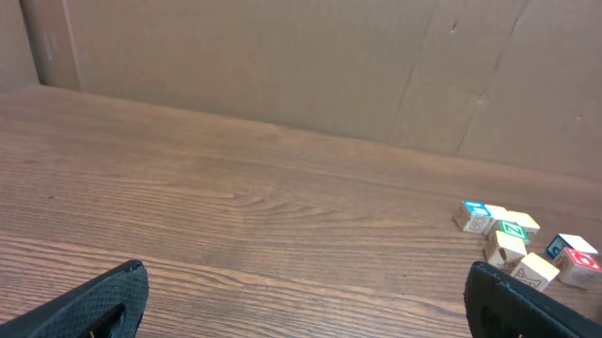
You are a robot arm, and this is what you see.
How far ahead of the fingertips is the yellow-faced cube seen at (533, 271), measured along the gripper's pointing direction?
roughly 170 millimetres
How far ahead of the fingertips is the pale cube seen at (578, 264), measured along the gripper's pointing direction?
roughly 189 millimetres
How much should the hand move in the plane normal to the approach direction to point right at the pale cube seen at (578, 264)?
right 311 millimetres, then down 173 millimetres
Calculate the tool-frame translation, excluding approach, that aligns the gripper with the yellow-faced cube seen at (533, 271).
right 246 millimetres, then down 166 millimetres
